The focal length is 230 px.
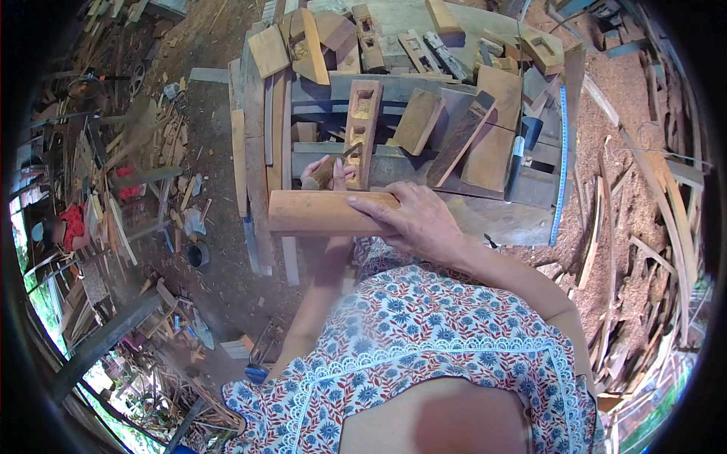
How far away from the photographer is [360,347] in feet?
0.572

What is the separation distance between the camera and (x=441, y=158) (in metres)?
0.464

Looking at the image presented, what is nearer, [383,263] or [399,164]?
[383,263]

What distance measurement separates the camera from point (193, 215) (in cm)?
149.7

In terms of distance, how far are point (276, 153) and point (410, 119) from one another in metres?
0.336

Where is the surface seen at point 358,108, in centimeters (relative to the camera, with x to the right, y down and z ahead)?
(-1.3, -27.6, 48.9)

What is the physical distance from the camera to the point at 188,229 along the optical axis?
5.027ft

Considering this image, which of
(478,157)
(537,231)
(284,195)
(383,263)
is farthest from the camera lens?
(537,231)

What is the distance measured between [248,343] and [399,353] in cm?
203.6

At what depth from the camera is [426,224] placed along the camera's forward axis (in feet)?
0.864

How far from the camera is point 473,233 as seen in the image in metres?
0.558

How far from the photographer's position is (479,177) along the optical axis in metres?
0.453

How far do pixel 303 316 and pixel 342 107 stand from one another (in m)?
0.462

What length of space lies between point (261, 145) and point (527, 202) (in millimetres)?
705

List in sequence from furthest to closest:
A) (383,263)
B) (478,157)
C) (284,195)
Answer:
1. (478,157)
2. (383,263)
3. (284,195)

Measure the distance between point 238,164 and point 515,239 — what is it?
30.59 inches

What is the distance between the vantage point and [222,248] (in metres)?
1.514

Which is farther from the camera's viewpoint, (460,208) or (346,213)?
(460,208)

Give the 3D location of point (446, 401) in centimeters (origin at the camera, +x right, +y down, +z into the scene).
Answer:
(5.9, 12.4, 12.4)

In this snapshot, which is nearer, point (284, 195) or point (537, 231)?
point (284, 195)

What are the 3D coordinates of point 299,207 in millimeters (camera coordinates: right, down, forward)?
(-75, -24, 264)

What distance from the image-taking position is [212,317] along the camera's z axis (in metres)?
1.775

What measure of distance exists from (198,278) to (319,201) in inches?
80.35
